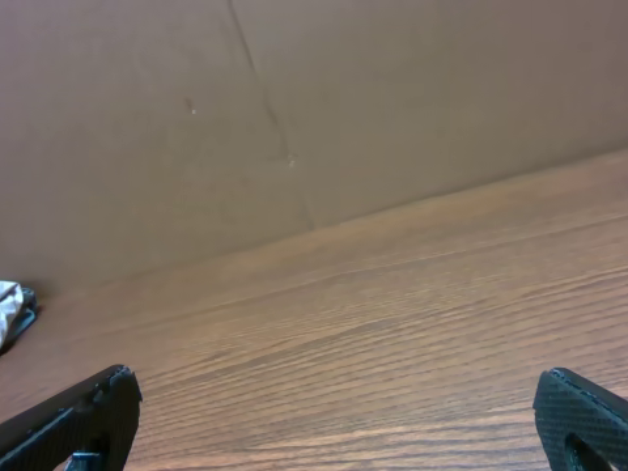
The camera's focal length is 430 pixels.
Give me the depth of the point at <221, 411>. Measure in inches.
Roughly 14.6 inches from the viewpoint.
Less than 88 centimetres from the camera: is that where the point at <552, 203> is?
yes
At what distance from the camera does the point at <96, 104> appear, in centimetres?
Maybe 58.4 centimetres.
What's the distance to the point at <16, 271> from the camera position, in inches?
Depth: 29.6 inches.
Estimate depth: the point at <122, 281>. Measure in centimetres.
It's about 73.1 centimetres away.
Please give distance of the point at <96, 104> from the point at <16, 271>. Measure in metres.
Estimated: 0.366 metres.
